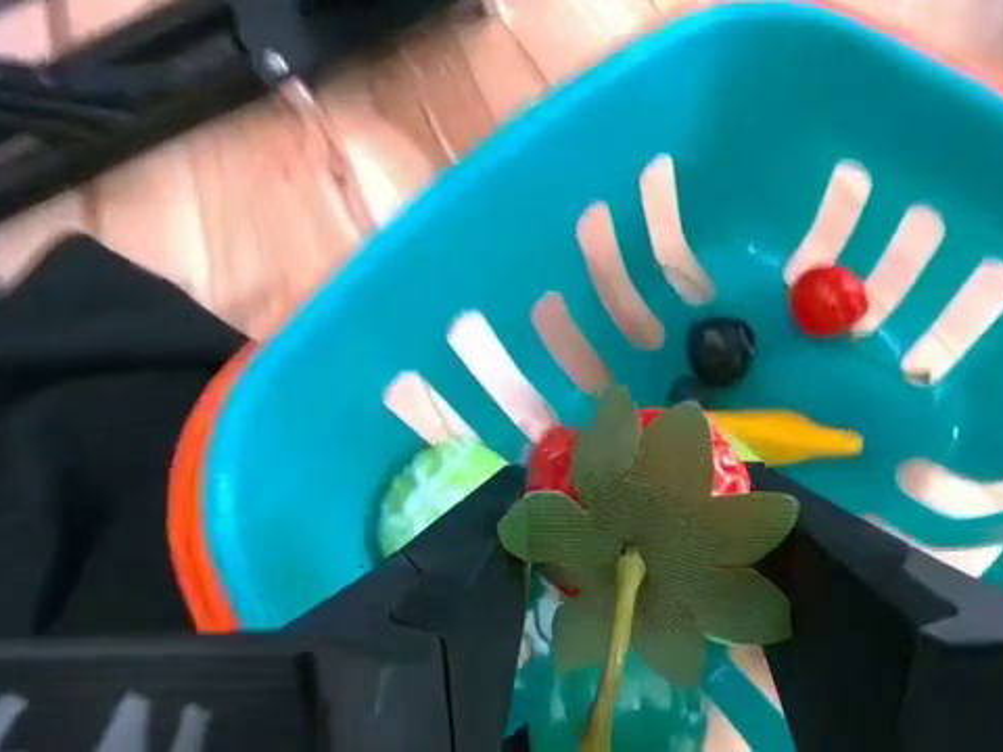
Of the red strawberry-like toy and the red ball, which one is farther from the camera? Use a full sentence.
Answer: Looking at the red ball and the red strawberry-like toy, the one further back is the red ball.
Does a 6 cm opening suffice to grasp the red ball across its width? Return a boolean.
Answer: True
How far is the green leafy cap from me, looking through this camera? Use a full sentence.
Answer: The depth of the green leafy cap is 8.4 cm.
